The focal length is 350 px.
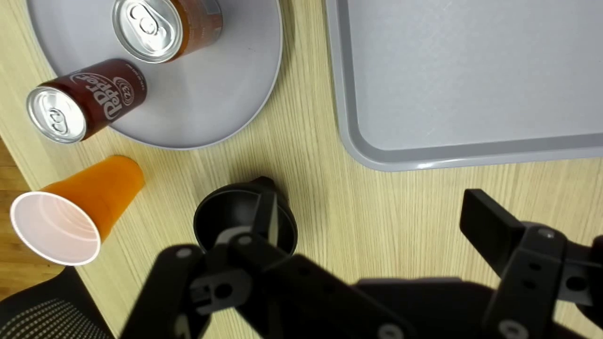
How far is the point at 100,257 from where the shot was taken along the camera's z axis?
524 millimetres

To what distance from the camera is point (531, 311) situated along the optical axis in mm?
77

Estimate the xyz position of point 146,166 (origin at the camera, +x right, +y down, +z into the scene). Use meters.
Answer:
(-0.200, -0.004, 0.441)

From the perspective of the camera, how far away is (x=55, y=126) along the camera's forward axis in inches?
12.05

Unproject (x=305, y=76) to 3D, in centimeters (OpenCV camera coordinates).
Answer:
(0.2, -9.9, 36.6)

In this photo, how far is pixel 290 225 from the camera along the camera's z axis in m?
0.383

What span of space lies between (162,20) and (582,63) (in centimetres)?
37.4

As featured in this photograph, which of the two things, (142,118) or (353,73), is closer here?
(353,73)

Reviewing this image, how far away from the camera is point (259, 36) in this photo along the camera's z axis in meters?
0.349

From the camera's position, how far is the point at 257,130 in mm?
400

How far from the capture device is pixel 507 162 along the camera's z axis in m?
0.373

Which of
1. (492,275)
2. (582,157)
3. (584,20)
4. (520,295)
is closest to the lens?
(520,295)

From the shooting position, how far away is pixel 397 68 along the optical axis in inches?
13.80

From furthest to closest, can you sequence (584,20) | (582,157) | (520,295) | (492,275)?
1. (492,275)
2. (582,157)
3. (584,20)
4. (520,295)

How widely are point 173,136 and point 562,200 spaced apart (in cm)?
45.5

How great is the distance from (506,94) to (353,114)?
15.4cm

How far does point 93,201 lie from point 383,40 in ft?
1.096

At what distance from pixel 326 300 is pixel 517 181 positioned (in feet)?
1.272

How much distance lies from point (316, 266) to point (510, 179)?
37.3 centimetres

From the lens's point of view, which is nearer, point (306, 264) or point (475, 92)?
point (306, 264)

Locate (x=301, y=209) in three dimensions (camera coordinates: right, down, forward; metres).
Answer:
(-0.002, 0.051, 0.443)

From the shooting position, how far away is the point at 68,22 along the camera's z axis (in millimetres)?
365

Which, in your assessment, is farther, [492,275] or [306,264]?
[492,275]
